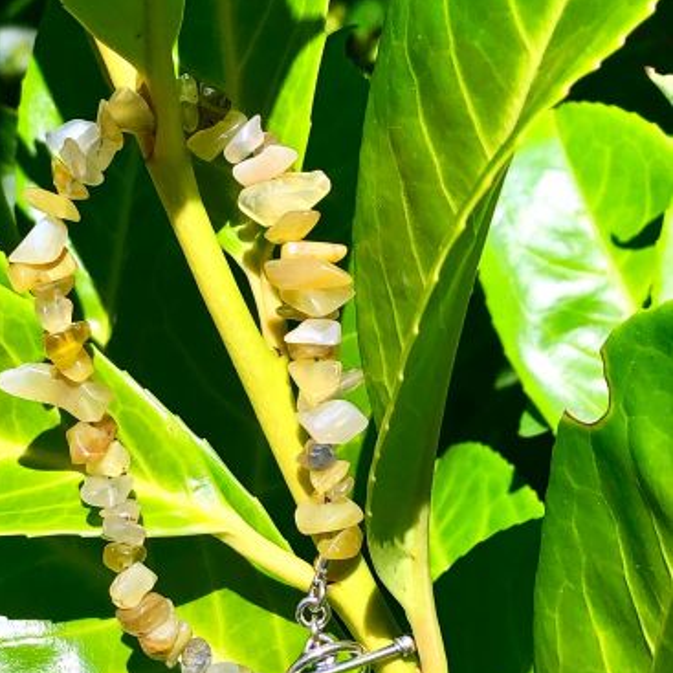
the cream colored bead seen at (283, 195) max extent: 1cm
